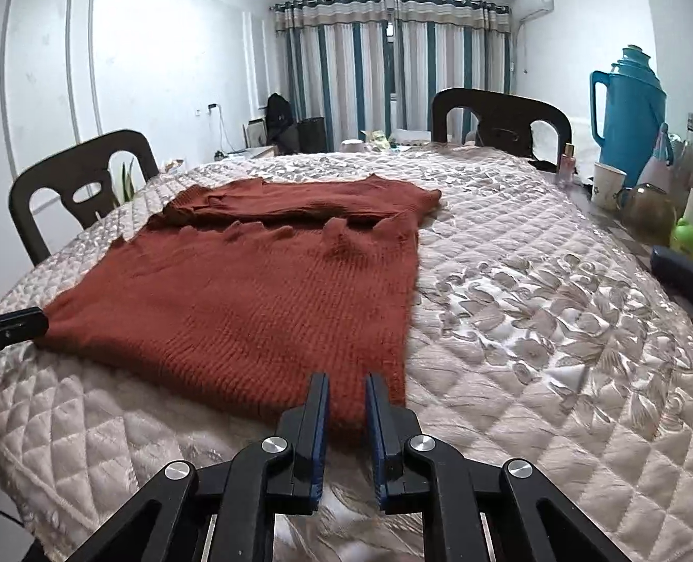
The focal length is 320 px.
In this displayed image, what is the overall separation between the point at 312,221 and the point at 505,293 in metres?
0.19

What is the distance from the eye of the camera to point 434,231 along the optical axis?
309 millimetres

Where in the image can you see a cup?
(609, 184)

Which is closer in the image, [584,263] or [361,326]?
[361,326]

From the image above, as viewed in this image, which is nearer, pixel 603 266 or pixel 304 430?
pixel 304 430

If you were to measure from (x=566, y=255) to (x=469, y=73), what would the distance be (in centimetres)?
433.3

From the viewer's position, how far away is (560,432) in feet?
0.38

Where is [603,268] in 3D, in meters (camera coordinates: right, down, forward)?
(0.249, -0.017, 0.233)

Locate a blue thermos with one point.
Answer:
[629,112]

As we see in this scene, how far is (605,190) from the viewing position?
16.22 inches

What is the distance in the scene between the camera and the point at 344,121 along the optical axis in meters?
3.97

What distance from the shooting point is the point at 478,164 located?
0.58m

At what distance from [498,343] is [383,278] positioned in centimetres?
8.5

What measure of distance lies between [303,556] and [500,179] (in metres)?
0.56

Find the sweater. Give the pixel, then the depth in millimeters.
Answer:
(255, 308), 186 millimeters

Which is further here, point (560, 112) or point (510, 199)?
point (560, 112)

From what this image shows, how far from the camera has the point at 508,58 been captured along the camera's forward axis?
10.005 ft

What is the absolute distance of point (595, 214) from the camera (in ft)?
1.27

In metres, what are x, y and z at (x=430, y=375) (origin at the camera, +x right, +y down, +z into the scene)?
(0.044, 0.049, 0.157)

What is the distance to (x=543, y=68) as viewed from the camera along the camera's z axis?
7.982ft
